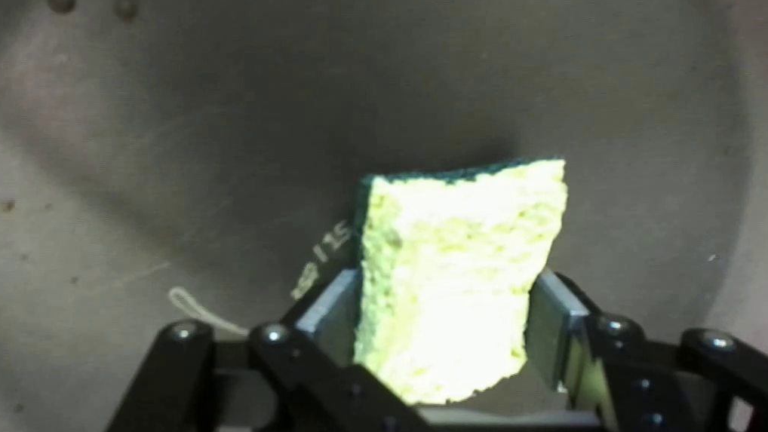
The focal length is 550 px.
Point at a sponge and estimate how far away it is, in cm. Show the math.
Position in the image: (458, 258)
Edge pixels: (361, 274), (533, 284)
Size in pixels = √((533 - 361)² + (284 - 274)²) = 172 px
Actual size ≈ 4.7 cm
Distance = focal length · actual size / size in pixels = 550 · 4.7 / 172 = 15.0 cm
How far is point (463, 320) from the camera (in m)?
0.145
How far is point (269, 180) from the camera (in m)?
0.144
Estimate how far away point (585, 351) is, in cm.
11.5
